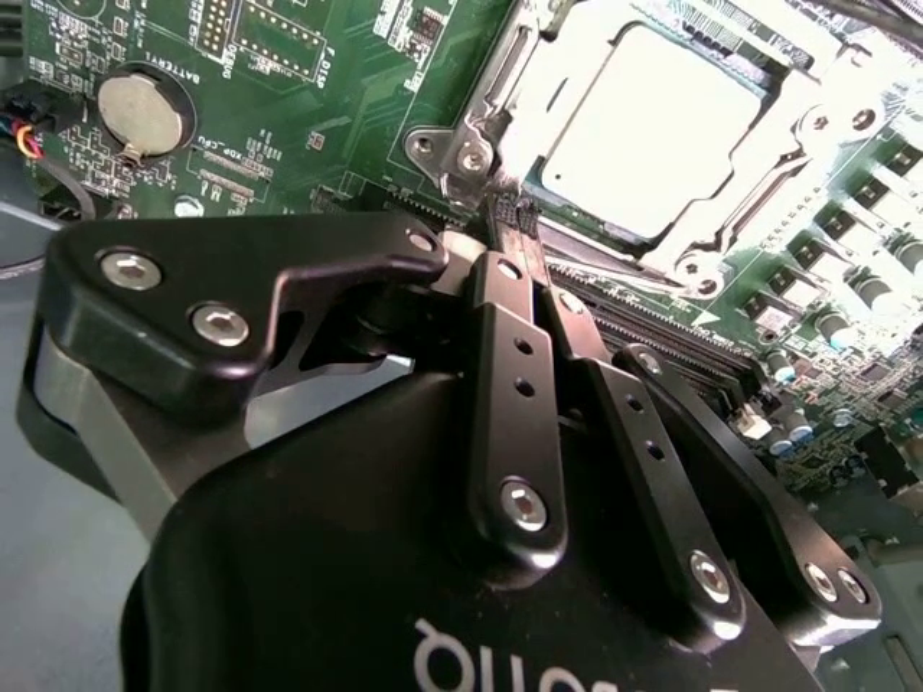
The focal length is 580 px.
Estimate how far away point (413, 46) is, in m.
0.133
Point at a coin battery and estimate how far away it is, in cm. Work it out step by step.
Pixel: (137, 114)
Edges: (105, 129), (185, 89)
Apparent size = sqrt((185 - 105)^2 + (129 - 89)^2) = 89 px
Real size ≈ 2.3 cm
Depth = focal length * real size / apparent size = 580 * 2.3 / 89 = 15.0 cm
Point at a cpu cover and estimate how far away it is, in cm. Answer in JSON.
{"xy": [792, 157], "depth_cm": 14.4}
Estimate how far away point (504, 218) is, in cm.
14.4
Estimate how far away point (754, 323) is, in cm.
18.1
